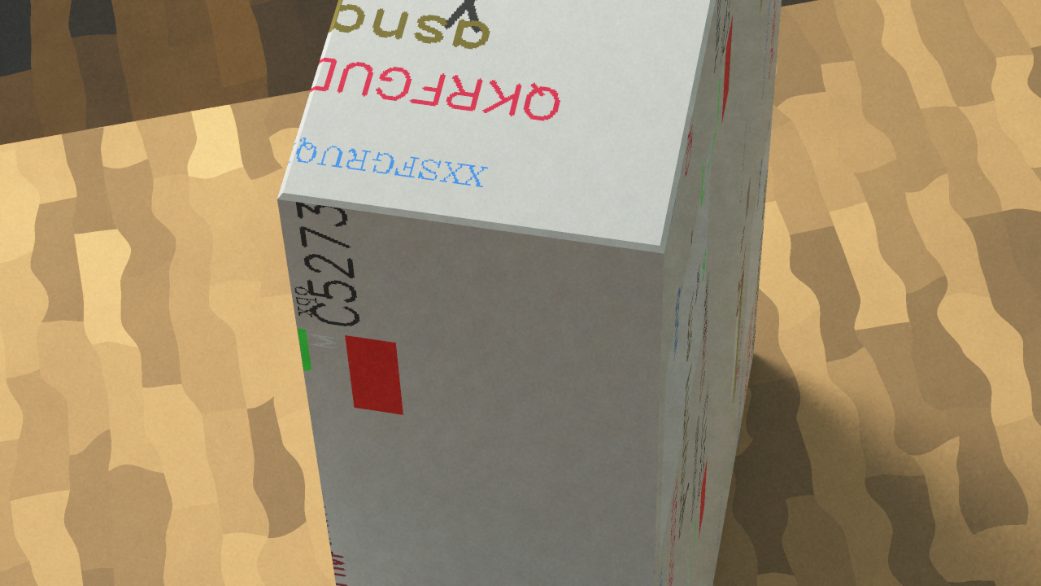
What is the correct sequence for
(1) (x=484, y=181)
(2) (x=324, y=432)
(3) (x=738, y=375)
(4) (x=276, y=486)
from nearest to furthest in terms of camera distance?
(1) (x=484, y=181)
(2) (x=324, y=432)
(3) (x=738, y=375)
(4) (x=276, y=486)

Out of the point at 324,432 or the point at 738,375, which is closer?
the point at 324,432

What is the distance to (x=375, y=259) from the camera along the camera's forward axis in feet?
1.449

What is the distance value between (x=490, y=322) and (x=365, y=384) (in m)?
0.033

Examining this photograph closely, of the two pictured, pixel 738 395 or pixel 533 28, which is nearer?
pixel 533 28

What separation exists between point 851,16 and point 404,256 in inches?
16.93

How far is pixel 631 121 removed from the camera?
1.444 ft

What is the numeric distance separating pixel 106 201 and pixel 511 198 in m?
0.397

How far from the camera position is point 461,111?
0.442m

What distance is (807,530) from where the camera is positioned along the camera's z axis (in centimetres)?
74.0

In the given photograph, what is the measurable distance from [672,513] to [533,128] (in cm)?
11.8

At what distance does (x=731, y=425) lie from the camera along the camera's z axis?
70.8 cm

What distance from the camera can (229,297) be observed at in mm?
789

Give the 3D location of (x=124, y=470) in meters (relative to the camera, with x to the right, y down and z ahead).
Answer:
(-0.107, 0.048, 0.756)

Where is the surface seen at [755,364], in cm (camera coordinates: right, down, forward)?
(6.5, 2.0, 77.2)

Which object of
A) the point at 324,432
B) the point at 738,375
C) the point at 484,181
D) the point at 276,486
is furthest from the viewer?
the point at 276,486

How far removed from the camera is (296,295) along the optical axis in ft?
1.491

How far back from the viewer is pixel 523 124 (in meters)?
0.440

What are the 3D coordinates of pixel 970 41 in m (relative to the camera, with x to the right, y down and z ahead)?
(0.135, -0.075, 0.839)

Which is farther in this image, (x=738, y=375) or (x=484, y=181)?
(x=738, y=375)

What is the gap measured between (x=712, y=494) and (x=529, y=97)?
237 millimetres

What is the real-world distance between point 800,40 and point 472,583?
0.358 m

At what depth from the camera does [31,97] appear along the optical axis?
1.775 meters
